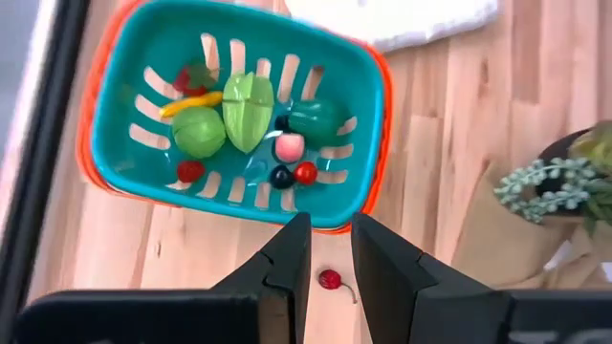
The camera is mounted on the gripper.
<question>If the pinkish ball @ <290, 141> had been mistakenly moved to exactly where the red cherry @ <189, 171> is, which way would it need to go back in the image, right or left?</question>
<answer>right</answer>
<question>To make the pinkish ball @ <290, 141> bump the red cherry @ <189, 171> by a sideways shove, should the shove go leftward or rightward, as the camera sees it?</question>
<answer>leftward</answer>
